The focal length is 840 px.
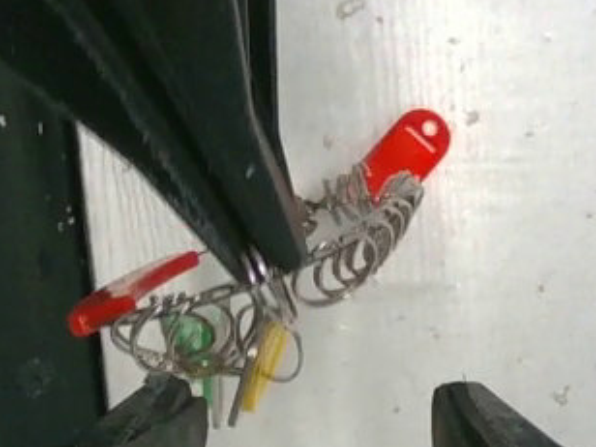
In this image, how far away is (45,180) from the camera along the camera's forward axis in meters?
0.33

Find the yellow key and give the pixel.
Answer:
(262,362)

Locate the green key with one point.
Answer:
[196,337]

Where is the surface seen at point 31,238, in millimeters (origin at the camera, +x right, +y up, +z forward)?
(-102, -6, 328)

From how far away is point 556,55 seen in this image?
0.33 meters

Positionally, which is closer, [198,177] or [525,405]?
[198,177]

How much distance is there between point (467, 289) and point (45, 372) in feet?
0.55

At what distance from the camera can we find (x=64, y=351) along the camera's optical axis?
32.7 cm

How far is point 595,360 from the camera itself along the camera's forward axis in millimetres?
329

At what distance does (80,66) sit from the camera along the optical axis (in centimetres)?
13.1

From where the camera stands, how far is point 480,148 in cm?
32.9

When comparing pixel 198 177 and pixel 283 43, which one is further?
pixel 283 43

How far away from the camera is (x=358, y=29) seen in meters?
0.33

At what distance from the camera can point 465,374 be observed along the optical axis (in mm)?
329

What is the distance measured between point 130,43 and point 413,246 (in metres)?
0.21

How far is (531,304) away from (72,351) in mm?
181

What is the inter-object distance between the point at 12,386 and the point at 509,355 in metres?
0.20

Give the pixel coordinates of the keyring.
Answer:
(329, 262)

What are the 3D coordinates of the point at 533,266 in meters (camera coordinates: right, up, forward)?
(0.093, -0.017, 0.329)
